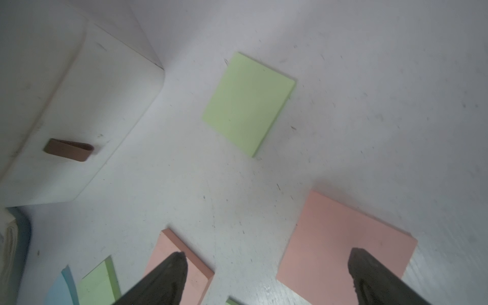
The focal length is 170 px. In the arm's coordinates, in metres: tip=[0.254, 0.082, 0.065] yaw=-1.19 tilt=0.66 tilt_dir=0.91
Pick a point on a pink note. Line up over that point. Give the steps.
Pink note: pixel (343, 237)
Spot straight below the gripper: (282, 228)
Error right in the picture ~ 0.048 m
Error up in the picture ~ -0.002 m
Picture right, in the arm's axes = (cos(yaw), sin(yaw)) = (cos(-1.19), sin(-1.19)) = (0.372, -0.928)
Picture up, in the arm's axes = (-sin(yaw), cos(yaw)) = (0.928, 0.372)
Move = error right * picture right + error up * picture up = 0.048 * (0.372, -0.928) + (-0.002) * (0.928, 0.372) = (0.016, -0.045) m
Target = tip + move = (0.254, 0.082) + (0.016, -0.045) = (0.270, 0.037) m
Length of the move = sqrt(0.016**2 + (-0.045)**2) = 0.048 m
Lined up before moving (within 0.02 m)? 0.048 >= 0.02, so no
